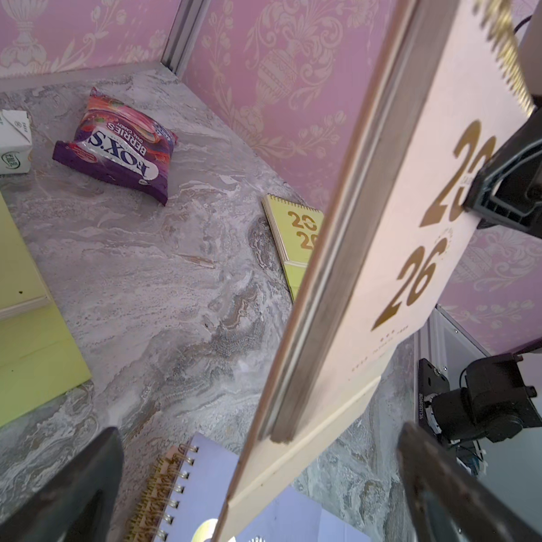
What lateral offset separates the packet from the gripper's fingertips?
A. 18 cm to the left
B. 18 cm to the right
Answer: A.
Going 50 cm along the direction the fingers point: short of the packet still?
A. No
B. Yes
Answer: A.
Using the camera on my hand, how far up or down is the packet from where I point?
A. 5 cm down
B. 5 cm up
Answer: B.
